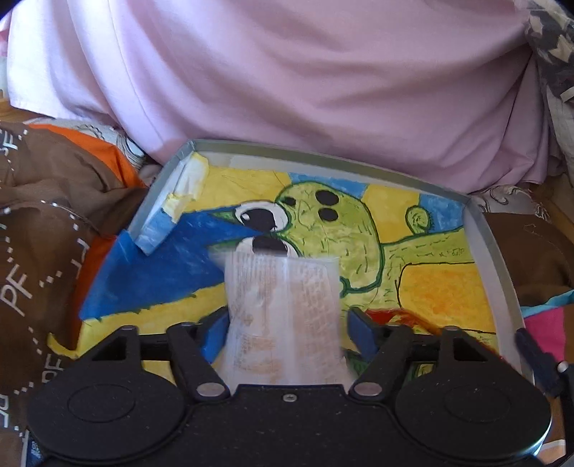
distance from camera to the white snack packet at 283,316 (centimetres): 16.5
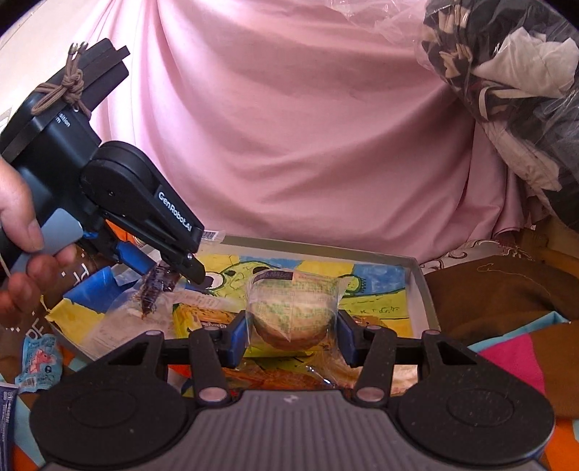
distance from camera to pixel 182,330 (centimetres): 17.2
